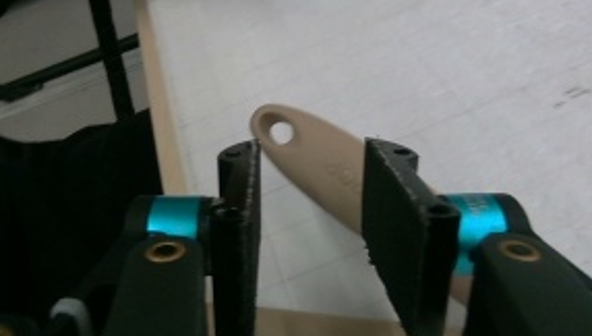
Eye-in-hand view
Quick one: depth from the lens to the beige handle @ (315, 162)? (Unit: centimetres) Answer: 18.1 cm.
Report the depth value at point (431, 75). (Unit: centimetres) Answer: 20.7 cm.
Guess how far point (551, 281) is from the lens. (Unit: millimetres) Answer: 63 mm.
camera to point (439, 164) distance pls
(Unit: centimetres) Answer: 17.8 cm.
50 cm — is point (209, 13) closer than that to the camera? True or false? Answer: True.
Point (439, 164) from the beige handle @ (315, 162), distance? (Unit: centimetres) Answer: 4.8 cm.
